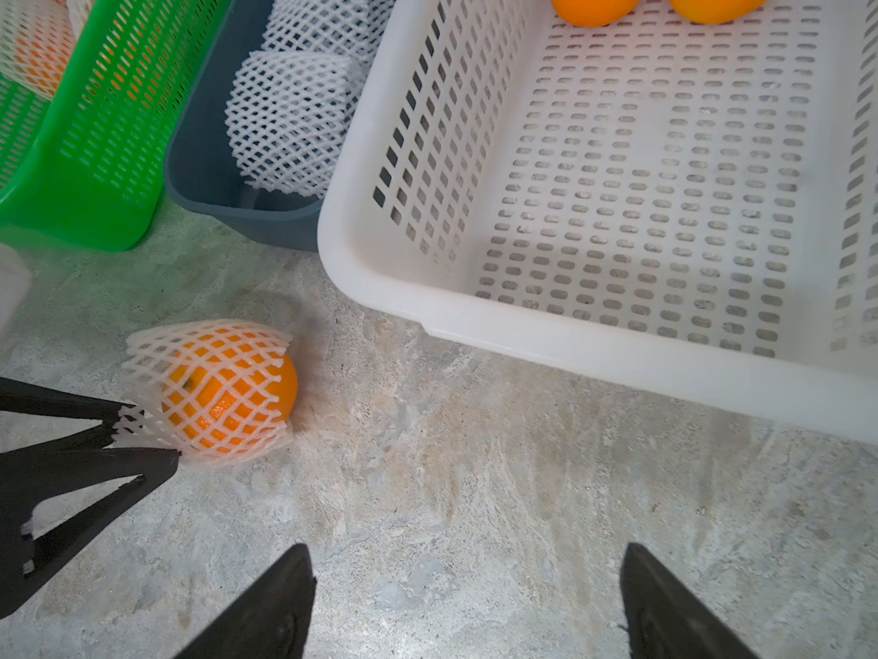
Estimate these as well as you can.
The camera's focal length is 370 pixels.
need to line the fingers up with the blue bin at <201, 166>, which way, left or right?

Left.

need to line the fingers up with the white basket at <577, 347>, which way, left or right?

Right.

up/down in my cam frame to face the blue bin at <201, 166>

Up.

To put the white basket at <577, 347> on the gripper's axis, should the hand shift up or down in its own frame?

Up.

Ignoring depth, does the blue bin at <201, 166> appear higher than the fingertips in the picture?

Yes.

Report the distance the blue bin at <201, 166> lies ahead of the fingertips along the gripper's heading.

23.8 cm.

